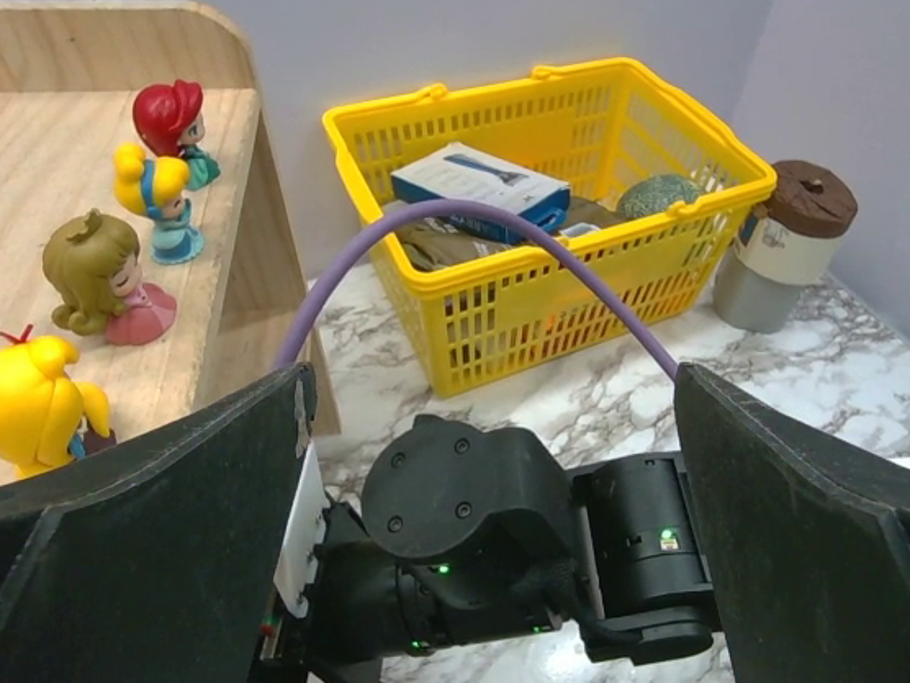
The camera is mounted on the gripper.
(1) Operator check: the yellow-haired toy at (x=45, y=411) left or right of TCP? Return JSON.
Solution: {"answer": "left"}
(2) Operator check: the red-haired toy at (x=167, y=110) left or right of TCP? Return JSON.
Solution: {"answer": "left"}
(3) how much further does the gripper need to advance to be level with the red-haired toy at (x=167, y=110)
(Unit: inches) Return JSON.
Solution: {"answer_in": 7.7}
